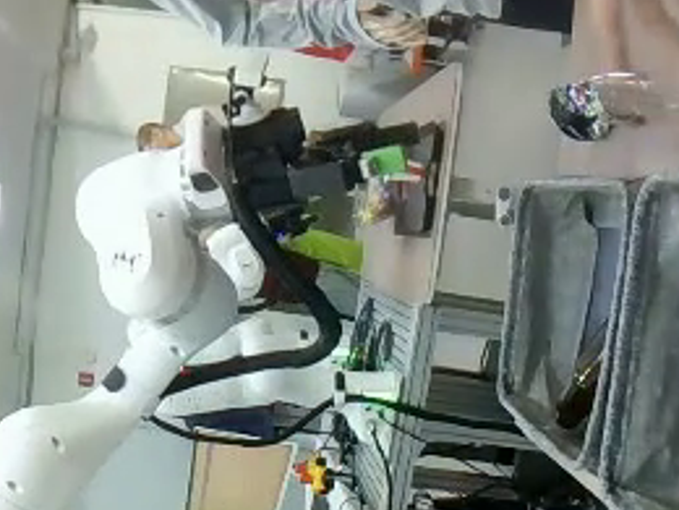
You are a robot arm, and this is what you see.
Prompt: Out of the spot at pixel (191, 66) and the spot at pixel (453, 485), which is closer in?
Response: the spot at pixel (453, 485)

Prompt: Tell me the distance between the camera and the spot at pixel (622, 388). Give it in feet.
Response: 2.1 feet

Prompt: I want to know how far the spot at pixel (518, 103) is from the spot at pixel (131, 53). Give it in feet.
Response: 11.6 feet

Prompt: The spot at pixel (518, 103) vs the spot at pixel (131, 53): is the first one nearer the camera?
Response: yep

